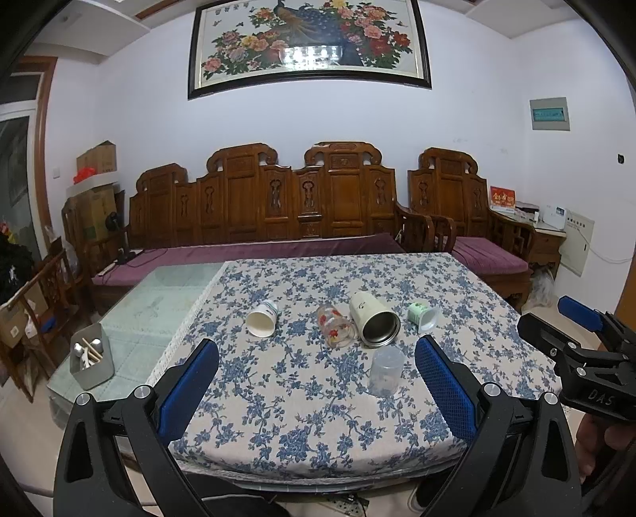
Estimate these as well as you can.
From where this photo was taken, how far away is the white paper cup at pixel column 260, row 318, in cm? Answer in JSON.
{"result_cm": 54.6}
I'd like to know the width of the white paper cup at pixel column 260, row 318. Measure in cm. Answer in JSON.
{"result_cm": 7.2}
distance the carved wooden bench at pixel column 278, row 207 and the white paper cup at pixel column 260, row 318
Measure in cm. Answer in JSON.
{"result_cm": 118.7}
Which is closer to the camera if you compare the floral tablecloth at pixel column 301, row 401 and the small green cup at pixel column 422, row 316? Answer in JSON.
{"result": "floral tablecloth"}
